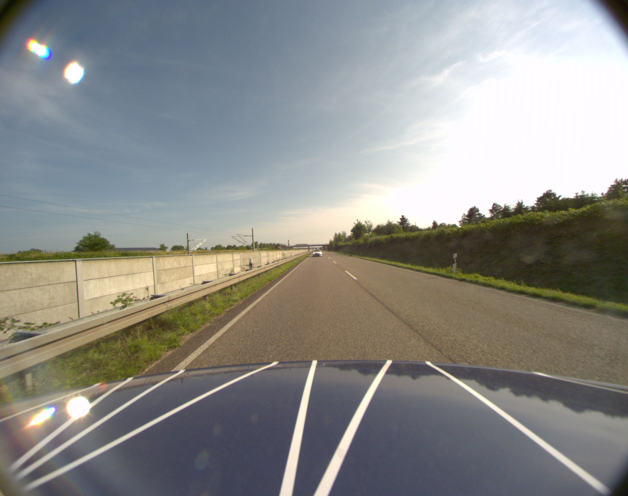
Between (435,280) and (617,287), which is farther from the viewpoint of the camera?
(435,280)

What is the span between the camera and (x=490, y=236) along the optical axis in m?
14.9

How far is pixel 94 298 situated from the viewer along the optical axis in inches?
459

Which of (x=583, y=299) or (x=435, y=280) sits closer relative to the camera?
(x=583, y=299)

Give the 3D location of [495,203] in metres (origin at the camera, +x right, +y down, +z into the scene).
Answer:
(61.31, -16.14, 75.21)

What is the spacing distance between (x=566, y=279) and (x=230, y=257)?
98.4ft

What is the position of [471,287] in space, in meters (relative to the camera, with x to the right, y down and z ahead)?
(5.95, 1.39, 8.39)

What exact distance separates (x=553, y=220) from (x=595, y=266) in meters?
4.72

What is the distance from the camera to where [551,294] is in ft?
25.5

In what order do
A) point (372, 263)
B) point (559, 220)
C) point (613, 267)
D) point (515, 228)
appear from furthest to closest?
point (372, 263) > point (515, 228) > point (559, 220) > point (613, 267)

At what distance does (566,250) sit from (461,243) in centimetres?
786

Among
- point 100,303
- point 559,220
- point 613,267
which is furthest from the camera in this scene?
point 100,303

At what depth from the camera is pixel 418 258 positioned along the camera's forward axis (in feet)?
67.1

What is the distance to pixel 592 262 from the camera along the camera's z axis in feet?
26.2

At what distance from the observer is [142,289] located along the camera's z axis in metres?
14.8

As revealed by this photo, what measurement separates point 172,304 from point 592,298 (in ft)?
38.2

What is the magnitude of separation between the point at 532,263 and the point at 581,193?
58008 millimetres

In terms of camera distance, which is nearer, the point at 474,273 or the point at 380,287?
the point at 380,287

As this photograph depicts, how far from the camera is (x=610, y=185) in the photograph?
4660cm

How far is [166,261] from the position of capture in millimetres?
17253

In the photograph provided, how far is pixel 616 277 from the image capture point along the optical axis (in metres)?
6.95

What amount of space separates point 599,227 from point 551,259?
2.12 metres

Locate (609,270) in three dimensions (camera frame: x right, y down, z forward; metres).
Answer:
(9.80, 0.67, 7.35)
